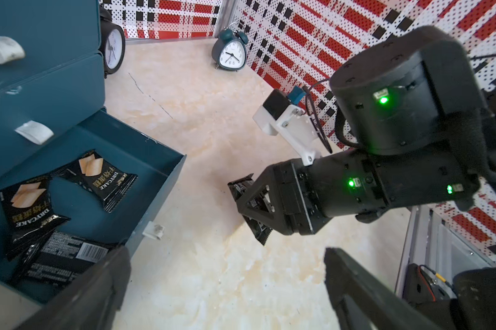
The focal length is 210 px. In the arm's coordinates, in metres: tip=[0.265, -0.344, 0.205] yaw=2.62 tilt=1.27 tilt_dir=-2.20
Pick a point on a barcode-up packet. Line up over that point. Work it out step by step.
Barcode-up packet: pixel (56, 259)
Where the gripper would land: (165, 321)
Gap right in the picture ≈ -0.119 m
Gap up in the picture ≈ 0.040 m
Picture right, in the arm's axes = (cos(yaw), sin(yaw)) = (cos(2.62), sin(2.62)) = (-0.867, 0.498)
Picture up, in the arm's axes = (-sin(yaw), cos(yaw)) = (-0.498, -0.867)
Move = gap right * picture right + gap up * picture up = -0.119 * (-0.867, 0.498) + 0.040 * (-0.498, -0.867) = (0.083, -0.094) m
Goal = tip + move = (0.265, -0.344) + (0.083, -0.094) = (0.348, -0.438) m
Length of the move = sqrt(0.083^2 + (-0.094)^2) = 0.125 m
Lined up before the move (within 0.02 m)? 0.125 >= 0.02, so no
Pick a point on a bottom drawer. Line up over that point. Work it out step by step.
Bottom drawer: pixel (141, 154)
Where the gripper would land: (165, 321)
Gap right in the picture ≈ -0.073 m
Gap up in the picture ≈ 0.178 m
Picture right, in the arm's axes = (cos(yaw), sin(yaw)) = (cos(2.62), sin(2.62)) = (-0.867, 0.498)
Picture up, in the arm's axes = (-sin(yaw), cos(yaw)) = (-0.498, -0.867)
Move = gap right * picture right + gap up * picture up = -0.073 * (-0.867, 0.498) + 0.178 * (-0.498, -0.867) = (-0.025, -0.191) m
Goal = tip + move = (0.265, -0.344) + (-0.025, -0.191) = (0.240, -0.535) m
Length of the move = sqrt((-0.025)^2 + (-0.191)^2) = 0.193 m
Lined up before the move (within 0.02 m)? 0.193 >= 0.02, so no
